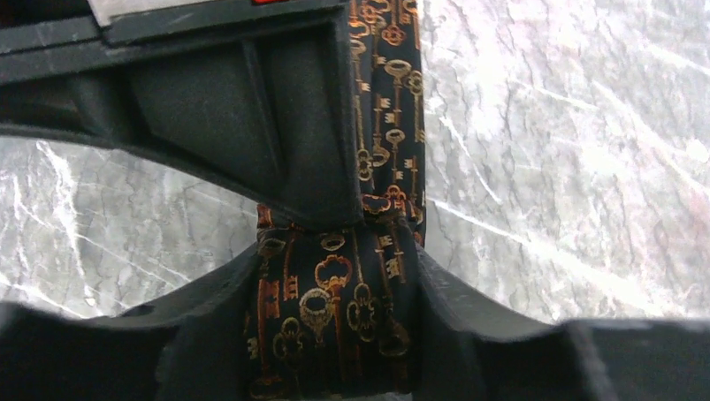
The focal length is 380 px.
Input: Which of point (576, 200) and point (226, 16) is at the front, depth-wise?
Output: That would be point (226, 16).
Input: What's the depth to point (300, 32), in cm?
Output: The camera is 8.7 cm from point (300, 32).
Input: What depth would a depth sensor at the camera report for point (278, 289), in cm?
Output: I'd estimate 10.9 cm.
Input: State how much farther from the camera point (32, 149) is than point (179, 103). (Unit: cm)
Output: About 7.3 cm.
